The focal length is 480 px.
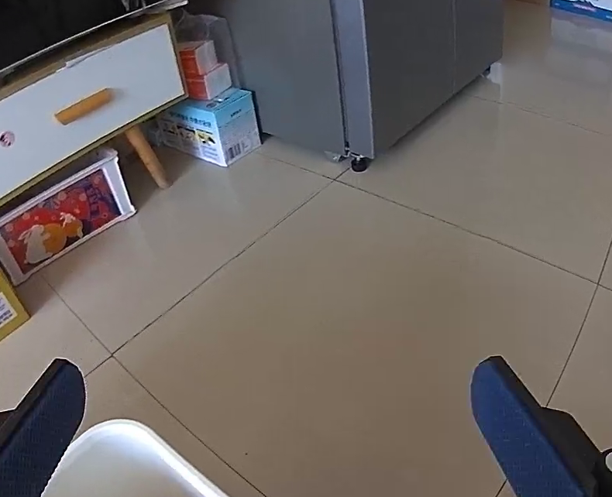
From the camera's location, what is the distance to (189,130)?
3.797 feet

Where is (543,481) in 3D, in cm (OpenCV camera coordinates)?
(4.4, 4.3, 7.3)

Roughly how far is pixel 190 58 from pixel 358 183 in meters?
0.48

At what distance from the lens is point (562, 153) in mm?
1040

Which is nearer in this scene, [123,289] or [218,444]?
[218,444]

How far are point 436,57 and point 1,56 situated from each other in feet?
3.14

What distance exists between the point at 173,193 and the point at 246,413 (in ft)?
2.02

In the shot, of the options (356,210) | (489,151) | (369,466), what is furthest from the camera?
(489,151)

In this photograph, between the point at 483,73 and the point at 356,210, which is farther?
the point at 483,73

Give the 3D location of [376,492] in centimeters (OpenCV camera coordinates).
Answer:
(9.1, 30.3, 53.4)

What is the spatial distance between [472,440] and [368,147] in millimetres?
653

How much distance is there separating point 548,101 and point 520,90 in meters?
0.11

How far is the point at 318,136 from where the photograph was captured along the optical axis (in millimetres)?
1083

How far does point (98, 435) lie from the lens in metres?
0.34

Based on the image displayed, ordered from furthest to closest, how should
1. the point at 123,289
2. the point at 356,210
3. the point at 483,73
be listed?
the point at 483,73
the point at 356,210
the point at 123,289

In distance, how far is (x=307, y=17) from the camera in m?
0.89

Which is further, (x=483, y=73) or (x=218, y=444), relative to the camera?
(x=483, y=73)

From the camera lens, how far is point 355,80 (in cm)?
91.8

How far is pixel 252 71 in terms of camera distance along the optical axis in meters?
1.08

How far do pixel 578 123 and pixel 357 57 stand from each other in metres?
0.71

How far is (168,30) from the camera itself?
0.90 metres

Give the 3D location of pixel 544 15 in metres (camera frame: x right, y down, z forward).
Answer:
(1.253, -1.186, 2.032)

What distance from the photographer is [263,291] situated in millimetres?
821
